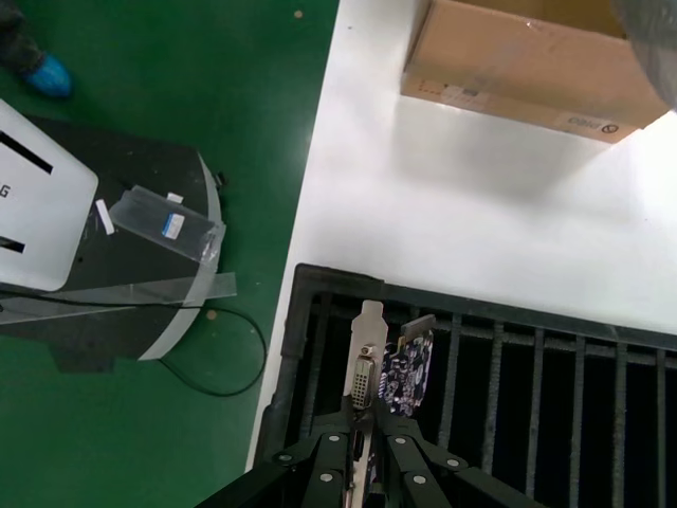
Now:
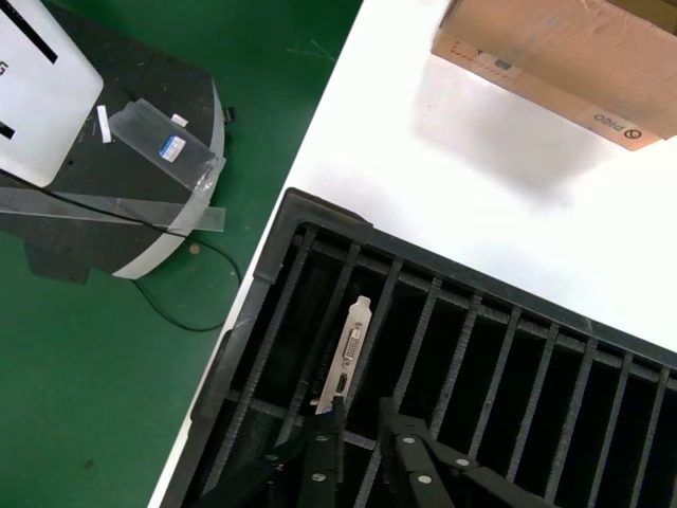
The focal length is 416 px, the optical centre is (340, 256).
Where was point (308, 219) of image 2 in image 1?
[321, 289]
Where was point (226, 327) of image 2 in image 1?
[264, 401]
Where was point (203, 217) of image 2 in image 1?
[215, 285]
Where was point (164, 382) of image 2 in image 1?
[207, 454]
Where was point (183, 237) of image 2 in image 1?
[198, 308]
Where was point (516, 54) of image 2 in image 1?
[481, 82]
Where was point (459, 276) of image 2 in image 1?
[476, 311]
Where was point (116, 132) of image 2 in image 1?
[118, 222]
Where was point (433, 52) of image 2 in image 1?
[402, 94]
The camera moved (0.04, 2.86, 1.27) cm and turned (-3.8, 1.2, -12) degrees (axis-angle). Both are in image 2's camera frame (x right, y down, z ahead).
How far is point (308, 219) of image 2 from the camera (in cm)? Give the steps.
In image 1: (321, 289)
Lens distortion: small
With the camera's turn undone = (321, 289) rotated by (3.8, -1.2, 12) degrees = (309, 256)
Parallax in y = 256 − 219 = 37 px
Pixels from centre = 256 − 256 = 0 px
Depth = (focal length × move down − pixels from centre × move ahead) ÷ parallax = (416 × 2.86 − 0 × 1.27) ÷ 37 = (1189.76 − 0) ÷ 37 = 1189.76 ÷ 37 = 32.2 cm
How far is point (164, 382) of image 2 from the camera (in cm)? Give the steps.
In image 1: (207, 454)
Lens distortion: small
With the camera's turn undone = (207, 454) rotated by (3.8, -1.2, 12) degrees = (166, 391)
Parallax in y = 391 − 382 = 9 px, too small to triangulate
Estimated depth ≈ 111.1 cm
